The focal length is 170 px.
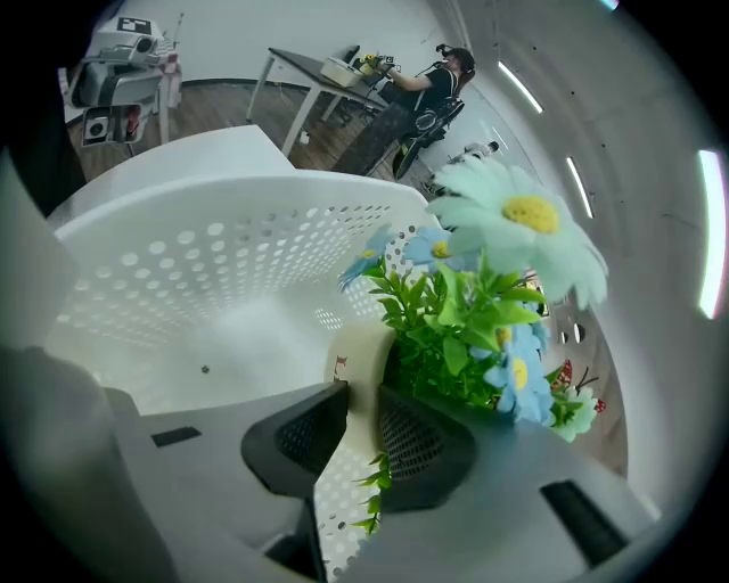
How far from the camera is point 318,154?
147.3 cm

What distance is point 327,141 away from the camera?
5.311 feet

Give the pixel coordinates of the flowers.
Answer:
(480, 319)
